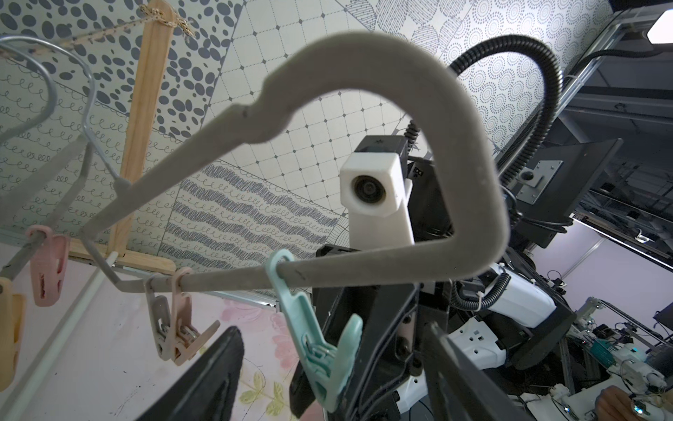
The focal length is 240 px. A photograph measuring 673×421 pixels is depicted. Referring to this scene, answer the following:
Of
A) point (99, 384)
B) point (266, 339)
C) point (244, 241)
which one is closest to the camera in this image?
point (99, 384)

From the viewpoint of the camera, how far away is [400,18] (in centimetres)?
43.5

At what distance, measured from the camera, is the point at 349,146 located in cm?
52.6

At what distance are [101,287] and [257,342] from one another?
0.30 m

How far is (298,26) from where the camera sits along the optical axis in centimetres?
40.5

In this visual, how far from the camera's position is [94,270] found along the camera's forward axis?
0.43 meters

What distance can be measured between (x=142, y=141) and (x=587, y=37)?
0.94 m

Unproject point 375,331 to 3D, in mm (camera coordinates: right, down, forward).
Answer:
(21, 60, 129)

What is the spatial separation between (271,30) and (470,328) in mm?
592

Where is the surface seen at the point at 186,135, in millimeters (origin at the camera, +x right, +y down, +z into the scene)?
(-289, -135, 445)

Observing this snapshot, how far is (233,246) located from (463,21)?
675mm

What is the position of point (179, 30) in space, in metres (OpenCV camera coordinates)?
(-0.257, -0.277, 0.374)

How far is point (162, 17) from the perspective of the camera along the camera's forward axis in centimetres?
28.1

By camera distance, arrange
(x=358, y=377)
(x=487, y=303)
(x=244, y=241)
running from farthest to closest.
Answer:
(x=244, y=241) → (x=487, y=303) → (x=358, y=377)

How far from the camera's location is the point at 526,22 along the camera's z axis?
1.616ft

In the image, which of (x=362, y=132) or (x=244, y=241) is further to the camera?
(x=244, y=241)

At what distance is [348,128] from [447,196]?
47.4 cm

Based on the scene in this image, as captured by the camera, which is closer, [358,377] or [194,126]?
[358,377]

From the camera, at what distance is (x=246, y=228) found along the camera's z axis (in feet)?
1.86

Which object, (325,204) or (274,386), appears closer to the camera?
(274,386)

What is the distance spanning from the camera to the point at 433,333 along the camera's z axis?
8.9 cm

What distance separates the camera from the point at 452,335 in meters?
0.42

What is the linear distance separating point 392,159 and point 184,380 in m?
0.12
